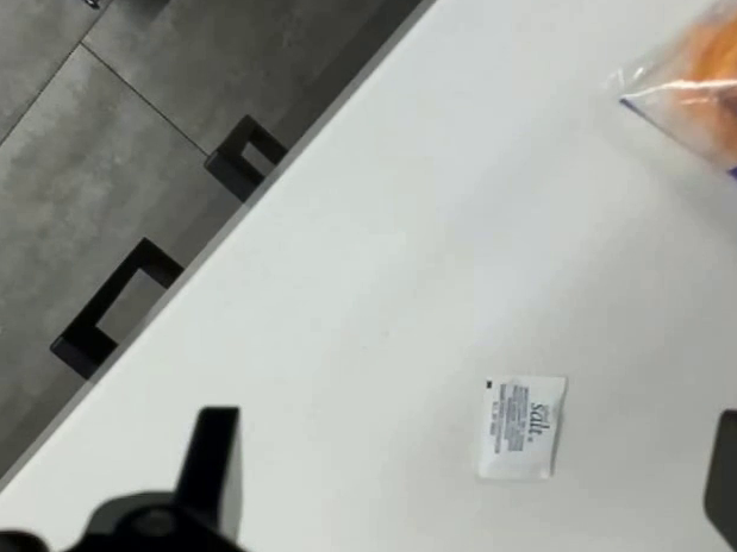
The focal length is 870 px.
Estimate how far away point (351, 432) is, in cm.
29.3
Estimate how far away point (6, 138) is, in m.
1.099
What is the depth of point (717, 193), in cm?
26.8
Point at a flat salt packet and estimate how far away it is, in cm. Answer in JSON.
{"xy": [523, 425], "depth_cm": 29.1}
